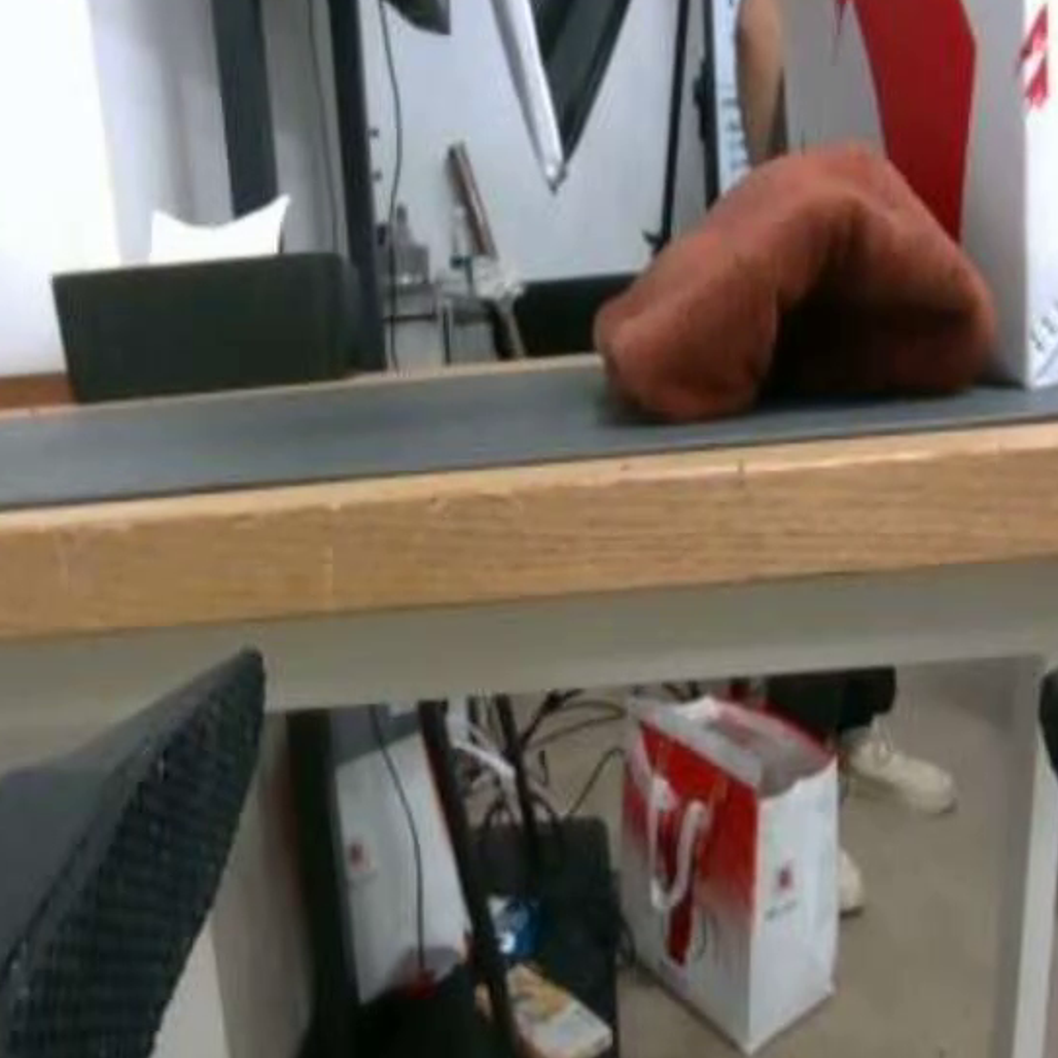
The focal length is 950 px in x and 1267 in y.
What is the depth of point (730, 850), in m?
1.299
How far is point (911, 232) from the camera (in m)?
0.299
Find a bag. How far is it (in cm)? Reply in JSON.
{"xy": [732, 794], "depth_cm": 128.3}
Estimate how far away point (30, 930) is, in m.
0.076
